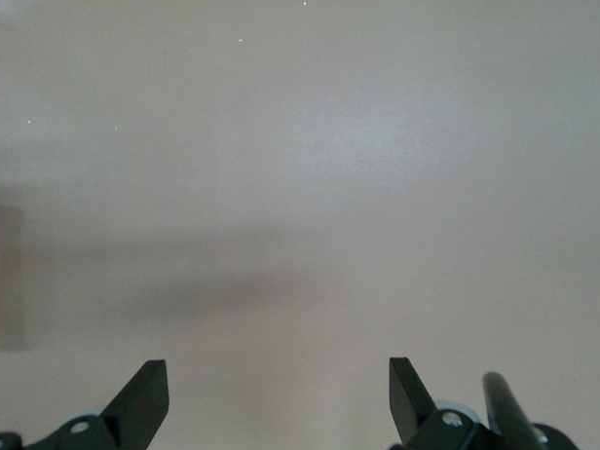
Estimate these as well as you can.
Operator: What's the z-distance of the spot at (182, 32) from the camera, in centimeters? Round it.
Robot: About 58 centimeters from the camera.
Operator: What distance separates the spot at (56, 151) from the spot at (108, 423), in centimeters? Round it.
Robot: My estimate is 62 centimeters.
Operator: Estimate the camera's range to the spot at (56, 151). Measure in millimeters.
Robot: The camera is 607 millimeters from the spot at (56, 151).
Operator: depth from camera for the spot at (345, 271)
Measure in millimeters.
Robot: Estimated at 630 millimeters.
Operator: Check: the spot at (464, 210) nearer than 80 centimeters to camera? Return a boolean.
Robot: true
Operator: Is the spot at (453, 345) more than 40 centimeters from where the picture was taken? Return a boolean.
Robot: true
